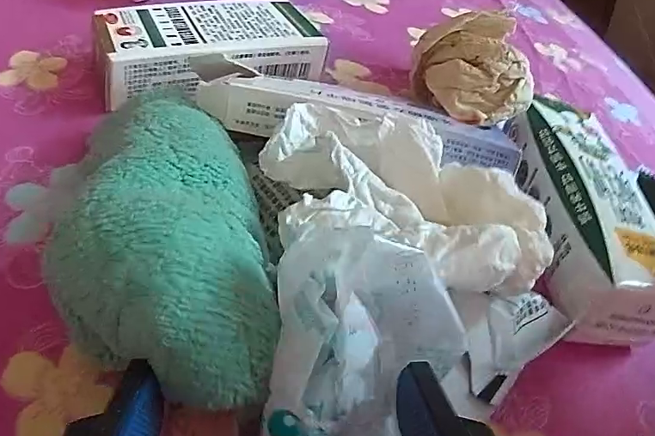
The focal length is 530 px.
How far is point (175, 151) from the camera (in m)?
0.146
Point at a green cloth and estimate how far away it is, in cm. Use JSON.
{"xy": [158, 245], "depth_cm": 11.6}
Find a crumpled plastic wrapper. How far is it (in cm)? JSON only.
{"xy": [356, 340], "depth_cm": 11.9}
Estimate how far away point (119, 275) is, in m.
0.113
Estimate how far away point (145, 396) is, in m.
0.105
